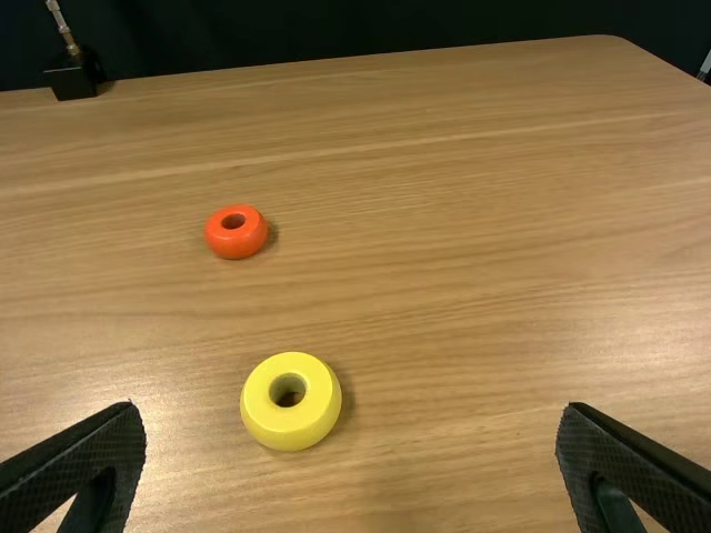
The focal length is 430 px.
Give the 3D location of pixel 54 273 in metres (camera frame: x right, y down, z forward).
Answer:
(-0.206, 0.004, 0.300)

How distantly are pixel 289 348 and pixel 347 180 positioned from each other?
6.75 inches

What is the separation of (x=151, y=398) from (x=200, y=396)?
0.03m

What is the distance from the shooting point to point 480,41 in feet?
2.16

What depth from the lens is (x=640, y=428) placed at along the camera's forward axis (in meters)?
0.21

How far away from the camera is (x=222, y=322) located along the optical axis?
26.3 cm

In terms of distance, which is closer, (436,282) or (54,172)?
(436,282)

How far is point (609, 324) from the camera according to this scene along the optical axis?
25.0 centimetres

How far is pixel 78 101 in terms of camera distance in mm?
504

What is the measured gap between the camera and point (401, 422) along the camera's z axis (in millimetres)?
214

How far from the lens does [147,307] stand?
27.5 centimetres

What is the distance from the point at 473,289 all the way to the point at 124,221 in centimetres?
26.9

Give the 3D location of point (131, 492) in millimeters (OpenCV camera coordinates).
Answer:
(-46, 48, 91)

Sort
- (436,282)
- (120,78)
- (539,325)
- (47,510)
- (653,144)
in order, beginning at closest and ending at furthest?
1. (47,510)
2. (539,325)
3. (436,282)
4. (653,144)
5. (120,78)

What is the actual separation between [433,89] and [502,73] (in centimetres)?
9.6

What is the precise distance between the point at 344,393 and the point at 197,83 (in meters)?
0.46

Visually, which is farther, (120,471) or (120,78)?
(120,78)

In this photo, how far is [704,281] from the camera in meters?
0.27

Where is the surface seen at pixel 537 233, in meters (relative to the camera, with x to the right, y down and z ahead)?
(0.135, -0.025, 0.309)

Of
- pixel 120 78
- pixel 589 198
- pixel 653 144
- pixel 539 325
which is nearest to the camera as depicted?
pixel 539 325

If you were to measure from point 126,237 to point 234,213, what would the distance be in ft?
0.30

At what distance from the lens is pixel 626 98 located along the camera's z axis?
1.491 feet

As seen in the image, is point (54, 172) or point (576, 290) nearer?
point (576, 290)
